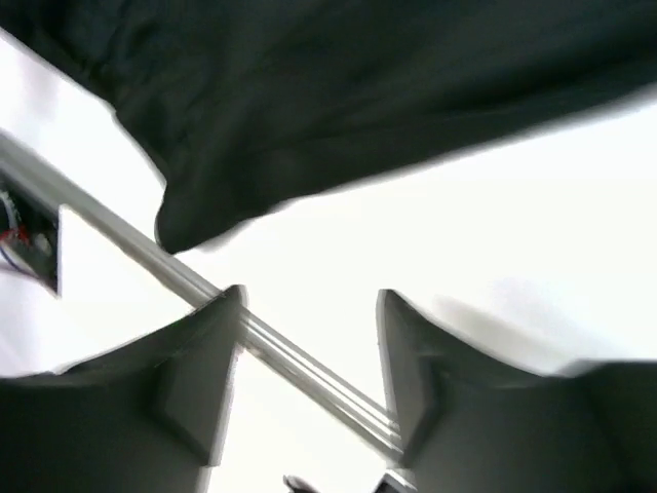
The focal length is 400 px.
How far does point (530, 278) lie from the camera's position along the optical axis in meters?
0.20

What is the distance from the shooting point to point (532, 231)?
19.7 centimetres

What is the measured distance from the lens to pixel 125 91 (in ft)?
1.04

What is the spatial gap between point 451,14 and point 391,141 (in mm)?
65

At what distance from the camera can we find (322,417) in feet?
0.99

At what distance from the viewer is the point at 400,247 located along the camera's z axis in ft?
0.78

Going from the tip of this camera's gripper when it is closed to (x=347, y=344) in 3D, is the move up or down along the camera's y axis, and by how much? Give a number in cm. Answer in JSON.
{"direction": "down", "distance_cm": 4.6}

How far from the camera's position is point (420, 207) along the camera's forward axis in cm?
22.5

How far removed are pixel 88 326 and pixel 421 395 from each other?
1.655ft

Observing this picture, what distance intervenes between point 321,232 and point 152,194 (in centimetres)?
18.2

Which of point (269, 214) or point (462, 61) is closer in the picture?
point (462, 61)

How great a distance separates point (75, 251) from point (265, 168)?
1.023ft

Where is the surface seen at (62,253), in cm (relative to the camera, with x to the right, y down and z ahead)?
(-31.6, 0.1, 47.1)

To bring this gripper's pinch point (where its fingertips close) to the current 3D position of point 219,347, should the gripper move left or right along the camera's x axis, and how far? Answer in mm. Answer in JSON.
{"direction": "left", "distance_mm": 25}

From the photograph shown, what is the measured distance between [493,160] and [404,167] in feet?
0.15

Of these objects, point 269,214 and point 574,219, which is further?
point 269,214

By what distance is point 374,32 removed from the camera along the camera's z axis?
0.686ft

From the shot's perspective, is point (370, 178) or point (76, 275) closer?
point (370, 178)

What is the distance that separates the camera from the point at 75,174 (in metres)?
0.42

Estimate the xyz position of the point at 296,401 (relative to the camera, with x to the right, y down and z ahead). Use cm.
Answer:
(-2.5, 11.6, 31.3)

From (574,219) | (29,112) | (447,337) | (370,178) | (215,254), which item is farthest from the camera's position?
(29,112)

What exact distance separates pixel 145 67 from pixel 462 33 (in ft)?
0.77

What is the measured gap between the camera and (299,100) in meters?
0.24

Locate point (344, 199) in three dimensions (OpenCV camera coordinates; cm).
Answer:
(1.0, -3.3, 25.1)

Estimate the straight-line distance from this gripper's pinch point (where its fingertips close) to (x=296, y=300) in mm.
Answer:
144

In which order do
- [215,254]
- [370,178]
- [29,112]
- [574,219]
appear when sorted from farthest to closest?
[29,112] > [215,254] > [370,178] > [574,219]

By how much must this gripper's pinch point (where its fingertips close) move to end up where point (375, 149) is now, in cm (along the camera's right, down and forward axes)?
(3.2, -7.5, 7.7)
